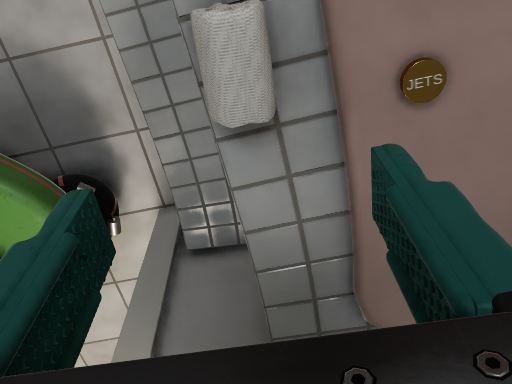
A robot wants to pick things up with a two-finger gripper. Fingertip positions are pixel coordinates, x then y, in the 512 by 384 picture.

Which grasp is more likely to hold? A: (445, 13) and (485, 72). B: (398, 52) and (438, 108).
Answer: B

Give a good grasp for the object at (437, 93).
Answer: [[397, 108], [446, 48]]

